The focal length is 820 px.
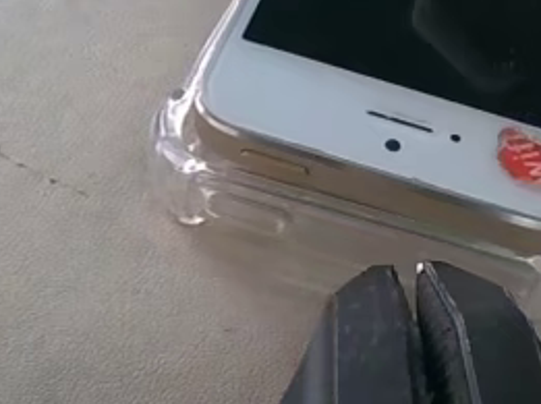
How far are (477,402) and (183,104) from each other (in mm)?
63

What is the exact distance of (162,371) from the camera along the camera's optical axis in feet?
0.316

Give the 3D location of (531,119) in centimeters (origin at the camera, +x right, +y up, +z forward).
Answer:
(3.8, 1.2, 11.5)

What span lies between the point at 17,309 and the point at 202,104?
0.112ft

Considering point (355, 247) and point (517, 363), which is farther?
point (355, 247)

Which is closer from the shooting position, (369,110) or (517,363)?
(517,363)

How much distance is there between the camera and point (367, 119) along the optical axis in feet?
0.358

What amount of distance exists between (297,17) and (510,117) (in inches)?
1.38

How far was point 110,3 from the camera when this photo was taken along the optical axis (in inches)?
5.53

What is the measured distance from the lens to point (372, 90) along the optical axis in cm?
11.5

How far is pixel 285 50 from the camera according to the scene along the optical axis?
0.391 ft

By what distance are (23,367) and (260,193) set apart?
1.44 inches

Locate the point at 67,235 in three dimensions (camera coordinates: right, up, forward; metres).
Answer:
(-0.026, -0.004, 0.110)

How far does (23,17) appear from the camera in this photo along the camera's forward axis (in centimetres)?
13.7

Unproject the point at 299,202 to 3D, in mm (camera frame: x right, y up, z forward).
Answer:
(4, 0, 108)

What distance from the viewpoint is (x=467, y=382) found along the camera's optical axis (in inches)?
2.67

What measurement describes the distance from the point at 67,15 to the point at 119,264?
0.052 meters

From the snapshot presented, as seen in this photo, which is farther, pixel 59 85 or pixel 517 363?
pixel 59 85

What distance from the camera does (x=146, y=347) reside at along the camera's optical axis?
0.098 m

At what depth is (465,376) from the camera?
0.069 m
